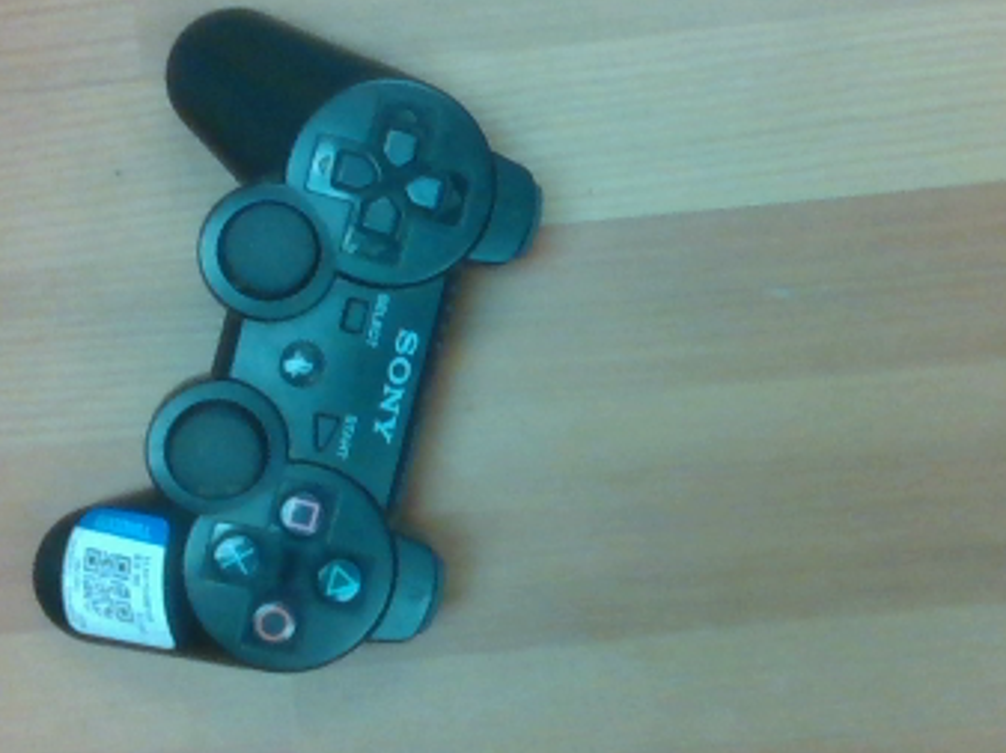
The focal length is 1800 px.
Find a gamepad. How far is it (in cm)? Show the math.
Position in the image: (260, 558)
Edge pixels: (216, 660), (374, 64)
Apparent span = √((374 − 216)² + (660 − 64)²) = 617 px
Actual span ≈ 13.0 cm
Depth = focal length × actual span / apparent span = 1800 × 13.0 / 617 = 37.9 cm
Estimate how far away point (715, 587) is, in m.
0.418
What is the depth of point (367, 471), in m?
0.392
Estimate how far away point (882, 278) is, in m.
0.417
